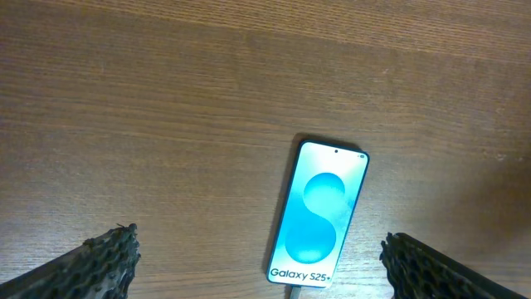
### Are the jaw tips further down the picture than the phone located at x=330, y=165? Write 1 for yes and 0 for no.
1.

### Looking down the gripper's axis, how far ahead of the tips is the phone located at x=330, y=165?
Roughly 16.4 cm ahead of the tips.

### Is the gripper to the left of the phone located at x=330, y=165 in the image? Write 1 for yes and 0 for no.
1

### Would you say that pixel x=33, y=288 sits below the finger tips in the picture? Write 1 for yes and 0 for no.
1.

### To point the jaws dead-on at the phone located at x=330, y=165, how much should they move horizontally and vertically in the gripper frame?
Move 6.4 cm right and 6.0 cm down.

